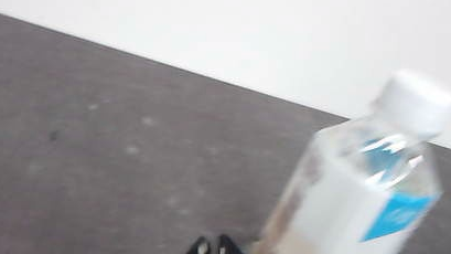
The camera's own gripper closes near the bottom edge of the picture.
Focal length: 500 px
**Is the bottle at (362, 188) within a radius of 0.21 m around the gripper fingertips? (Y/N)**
Y

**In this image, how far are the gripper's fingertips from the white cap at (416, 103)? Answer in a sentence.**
The gap from the gripper tips to the white cap at (416, 103) is around 0.135 m.

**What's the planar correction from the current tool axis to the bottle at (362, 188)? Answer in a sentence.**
To center the bottle at (362, 188) on the tool axis, the gripper moves 0.064 m to the right and 0.030 m down.

